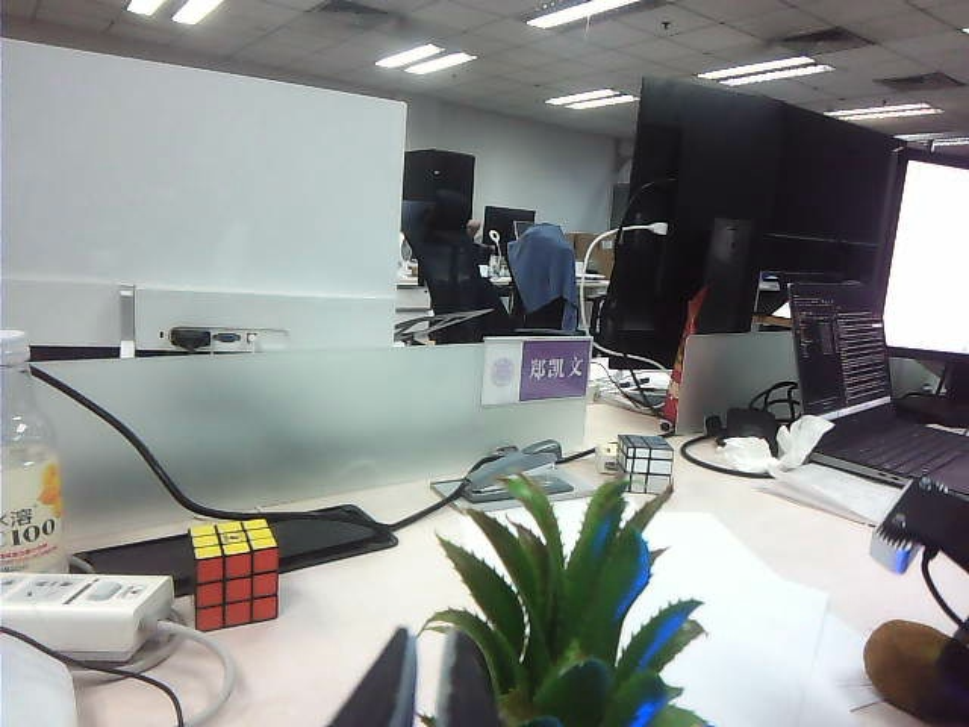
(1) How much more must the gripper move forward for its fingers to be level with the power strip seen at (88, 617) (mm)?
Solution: Approximately 236 mm.
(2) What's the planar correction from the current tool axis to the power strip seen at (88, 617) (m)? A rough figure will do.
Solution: Left by 0.25 m, down by 0.27 m.
